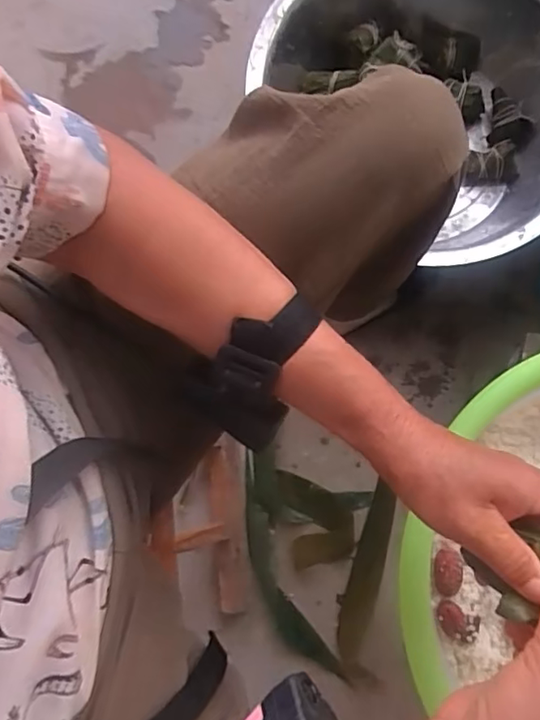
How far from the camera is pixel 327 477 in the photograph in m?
0.817

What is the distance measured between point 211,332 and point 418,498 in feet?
0.478

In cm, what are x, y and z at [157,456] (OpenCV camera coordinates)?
(-6.8, 6.2, 40.2)

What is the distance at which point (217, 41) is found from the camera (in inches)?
36.37

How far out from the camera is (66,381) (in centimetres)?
38.8

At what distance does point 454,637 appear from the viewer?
43.4 cm

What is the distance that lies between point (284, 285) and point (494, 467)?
0.156m

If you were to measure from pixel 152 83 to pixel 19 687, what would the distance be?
86.7 centimetres

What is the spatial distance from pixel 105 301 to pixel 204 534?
18.21 inches

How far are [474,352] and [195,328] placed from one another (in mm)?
564

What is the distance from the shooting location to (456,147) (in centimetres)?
34.0

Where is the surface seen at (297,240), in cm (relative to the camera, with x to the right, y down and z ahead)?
(2.4, -7.9, 35.9)

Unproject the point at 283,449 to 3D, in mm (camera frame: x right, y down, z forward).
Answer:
(34, 124, 833)

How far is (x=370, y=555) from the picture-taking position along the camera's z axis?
79.6 cm

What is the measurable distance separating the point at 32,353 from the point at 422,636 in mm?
347

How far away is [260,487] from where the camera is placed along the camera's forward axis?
2.705ft

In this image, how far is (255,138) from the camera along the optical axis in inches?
14.53

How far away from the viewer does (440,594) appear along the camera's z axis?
443 mm
